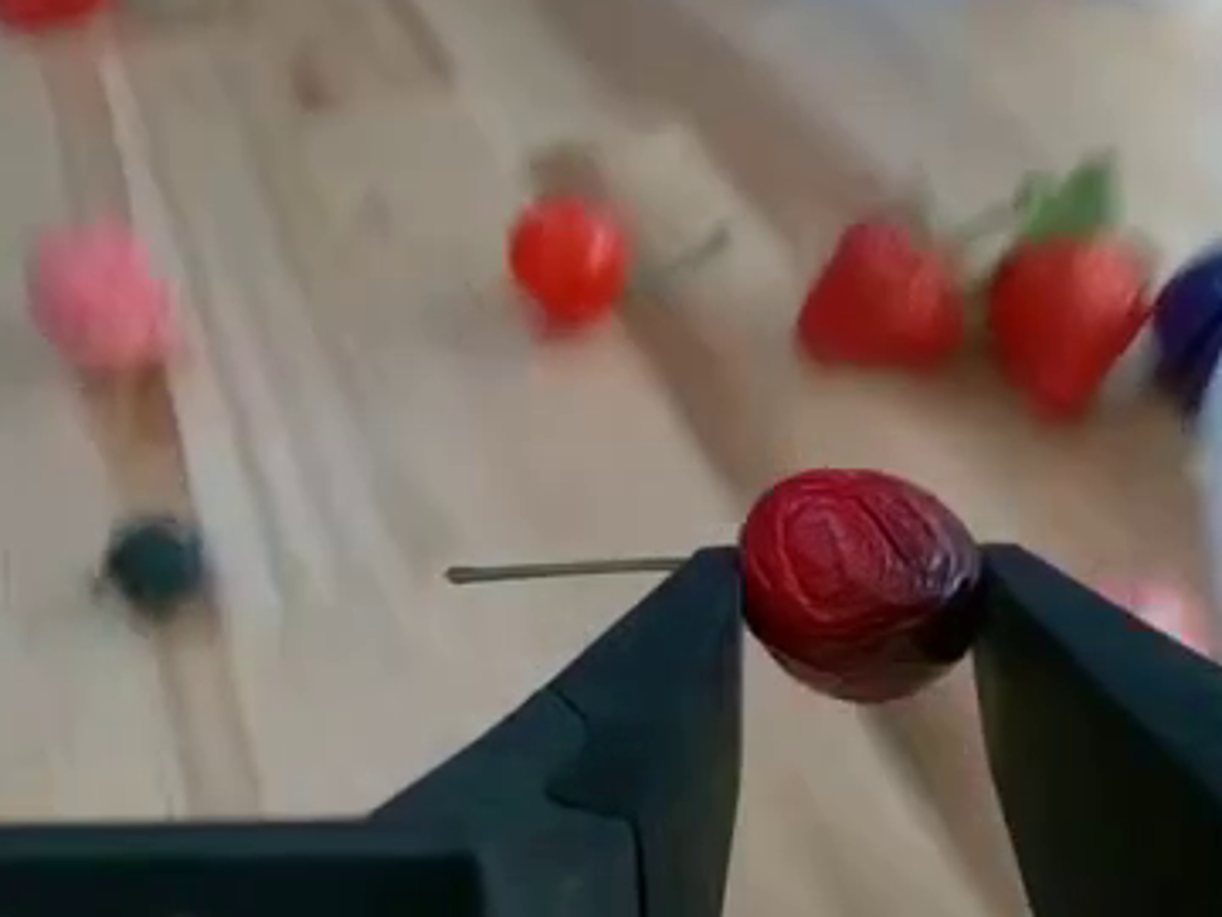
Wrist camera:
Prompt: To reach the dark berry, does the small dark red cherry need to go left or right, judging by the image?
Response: left

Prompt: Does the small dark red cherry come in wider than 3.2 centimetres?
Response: no

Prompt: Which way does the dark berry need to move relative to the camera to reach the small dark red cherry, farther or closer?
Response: closer

